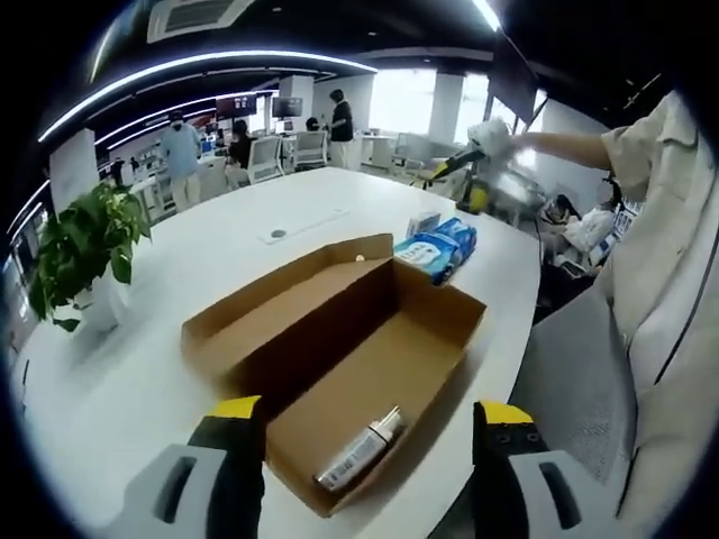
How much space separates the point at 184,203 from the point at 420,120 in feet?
14.093

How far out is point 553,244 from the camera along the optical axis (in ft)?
4.438

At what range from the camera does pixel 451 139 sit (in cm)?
357.7

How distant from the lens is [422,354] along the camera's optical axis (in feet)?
1.061

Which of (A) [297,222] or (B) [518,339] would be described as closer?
(B) [518,339]

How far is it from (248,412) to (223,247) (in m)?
0.553

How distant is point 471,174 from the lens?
96.2 centimetres

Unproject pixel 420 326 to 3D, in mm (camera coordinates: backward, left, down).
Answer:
(-361, -77, 51)

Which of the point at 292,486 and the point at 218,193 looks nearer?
the point at 292,486

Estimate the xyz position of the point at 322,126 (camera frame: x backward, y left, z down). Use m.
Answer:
(-2.601, 0.655, -2.286)

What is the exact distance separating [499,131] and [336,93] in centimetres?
358.7

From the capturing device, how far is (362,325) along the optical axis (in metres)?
0.343

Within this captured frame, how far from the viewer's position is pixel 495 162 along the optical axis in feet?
1.228

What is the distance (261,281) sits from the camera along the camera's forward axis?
0.353m

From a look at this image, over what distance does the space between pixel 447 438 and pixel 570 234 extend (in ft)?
6.220

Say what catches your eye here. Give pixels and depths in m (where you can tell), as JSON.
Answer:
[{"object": "tube", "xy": [362, 449], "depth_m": 0.196}, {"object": "table", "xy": [146, 371]}, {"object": "beige short-sleeved shirt", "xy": [663, 225]}, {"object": "shoe box", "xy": [337, 354], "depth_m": 0.312}]

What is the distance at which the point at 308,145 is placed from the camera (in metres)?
2.705

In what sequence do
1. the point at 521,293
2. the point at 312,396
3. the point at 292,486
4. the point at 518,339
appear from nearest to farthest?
1. the point at 292,486
2. the point at 312,396
3. the point at 518,339
4. the point at 521,293
